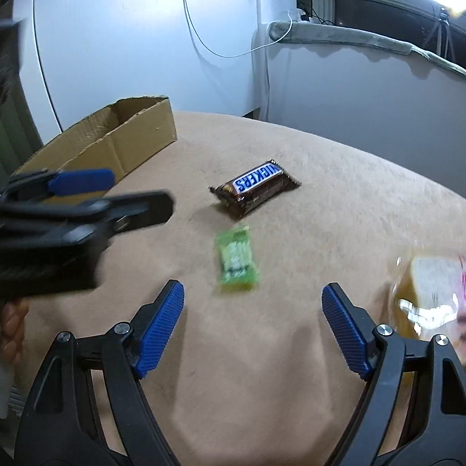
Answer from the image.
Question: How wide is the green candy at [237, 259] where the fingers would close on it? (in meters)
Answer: My estimate is 0.024 m.

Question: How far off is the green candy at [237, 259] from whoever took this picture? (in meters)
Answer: The camera is 0.151 m from the green candy at [237, 259].

